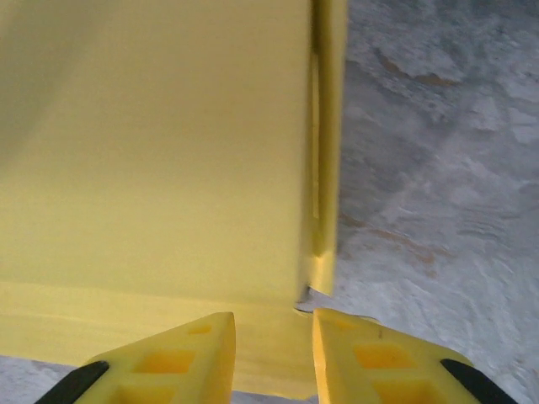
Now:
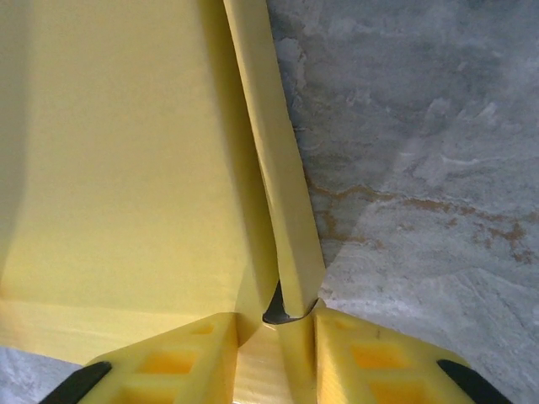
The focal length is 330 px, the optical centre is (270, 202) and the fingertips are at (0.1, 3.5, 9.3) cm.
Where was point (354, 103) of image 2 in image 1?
[352, 160]
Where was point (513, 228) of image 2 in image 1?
[428, 256]
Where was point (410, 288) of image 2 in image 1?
[362, 289]
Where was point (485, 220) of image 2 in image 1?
[414, 249]
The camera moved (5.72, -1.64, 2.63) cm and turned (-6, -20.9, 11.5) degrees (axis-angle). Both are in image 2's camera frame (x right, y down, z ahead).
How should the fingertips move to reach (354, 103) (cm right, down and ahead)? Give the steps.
Same point in image 1: (352, 160)
Lens distortion: small
Without the rotation = (352, 160) rotated by (6, 20.9, -11.5) degrees = (486, 81)
Shift in x = 486 - 354 = 132 px
Pixels from centre = 486 - 270 = 216 px
Depth = (focal length × move right - pixels from centre × move ahead) / shift = (330 × 5.72 - 216 × 2.63) / 132 = (1887.6 - 568.08) / 132 = 1319.52 / 132 = 10.0 cm
Right of the camera = (x - centre x) × depth / focal length = (354 - 270) × 10.0 / 330 = 2.5 cm
Down from the camera = (y - centre y) × depth / focal length = (103 - 202) × 10.0 / 330 = -3.0 cm
Offset = (right, down, depth) - fingertips = (2.5, -3.0, 10.0) - (0.1, 3.5, 9.3) = (2.4, -6.5, 0.7) cm
If I closed now, would that point be between the fingertips? no
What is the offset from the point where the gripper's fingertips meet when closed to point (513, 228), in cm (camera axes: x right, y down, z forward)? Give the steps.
Same point in image 1: (428, 256)
Lens distortion: small
Without the rotation = (428, 256) rotated by (6, 20.9, -11.5) degrees = (622, 175)
Shift in x = 622 - 513 = 109 px
Pixels from centre = 622 - 270 = 352 px
Depth = (focal length × move right - pixels from centre × move ahead) / shift = (330 × 5.72 - 352 × 2.63) / 109 = (1887.6 - 925.76) / 109 = 961.84 / 109 = 8.8 cm
Right of the camera = (x - centre x) × depth / focal length = (513 - 270) × 8.8 / 330 = 6.5 cm
Down from the camera = (y - centre y) × depth / focal length = (228 - 202) × 8.8 / 330 = 0.7 cm
Offset = (right, down, depth) - fingertips = (6.5, 0.7, 8.8) - (0.1, 3.5, 9.3) = (6.4, -2.8, -0.5) cm
If I closed now, would that point be between the fingertips? no
